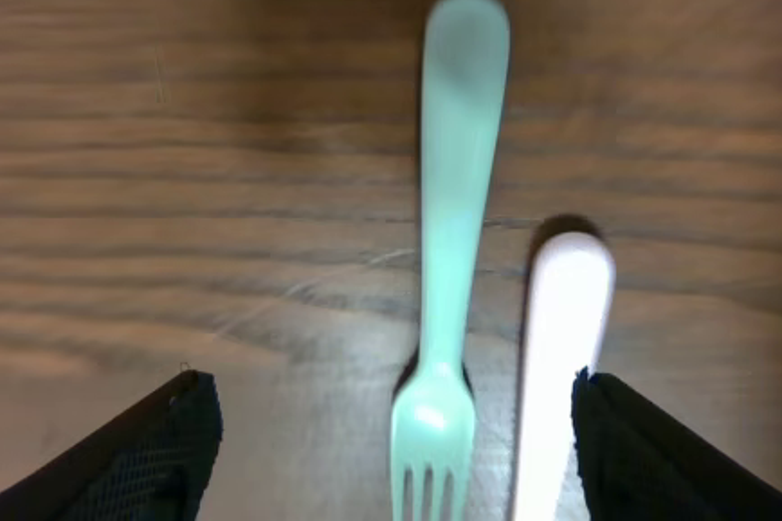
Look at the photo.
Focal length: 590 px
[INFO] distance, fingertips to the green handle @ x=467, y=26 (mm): 100
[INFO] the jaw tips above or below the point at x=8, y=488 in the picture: above
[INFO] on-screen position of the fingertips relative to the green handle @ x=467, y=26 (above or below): below
